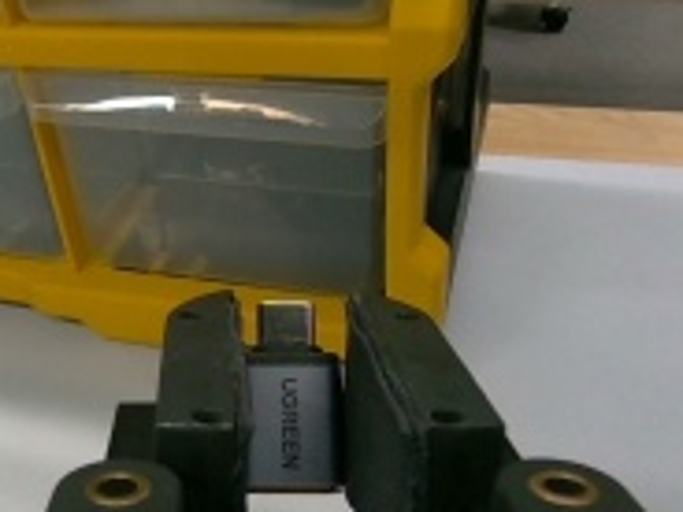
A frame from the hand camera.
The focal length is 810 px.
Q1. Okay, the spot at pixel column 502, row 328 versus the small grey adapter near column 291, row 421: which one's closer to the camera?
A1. the small grey adapter near column 291, row 421

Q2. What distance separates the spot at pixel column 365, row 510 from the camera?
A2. about 8.9 centimeters

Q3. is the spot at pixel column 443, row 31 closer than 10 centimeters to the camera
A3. no

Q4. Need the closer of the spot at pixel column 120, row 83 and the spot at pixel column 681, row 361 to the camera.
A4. the spot at pixel column 120, row 83

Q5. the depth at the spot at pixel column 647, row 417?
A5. about 26.5 centimeters

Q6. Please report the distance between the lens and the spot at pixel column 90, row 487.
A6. about 6.7 centimeters

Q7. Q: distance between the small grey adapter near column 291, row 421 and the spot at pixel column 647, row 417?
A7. about 20.1 centimeters

